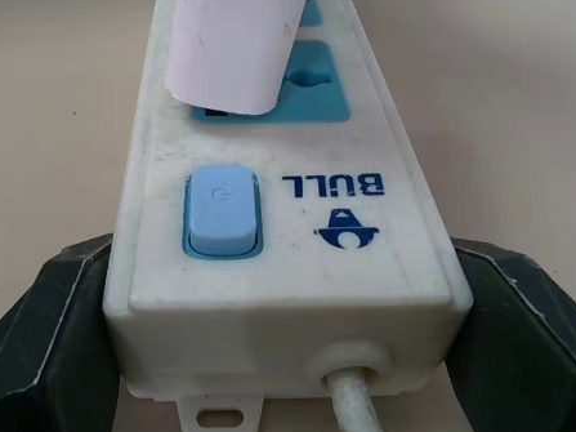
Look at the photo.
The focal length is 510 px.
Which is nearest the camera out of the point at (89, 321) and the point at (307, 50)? The point at (89, 321).
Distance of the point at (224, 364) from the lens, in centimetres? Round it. About 8 cm.
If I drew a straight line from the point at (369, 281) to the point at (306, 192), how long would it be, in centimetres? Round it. About 2 cm.
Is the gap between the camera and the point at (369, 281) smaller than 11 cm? Yes.
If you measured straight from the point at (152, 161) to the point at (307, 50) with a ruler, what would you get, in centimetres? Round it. About 5 cm.
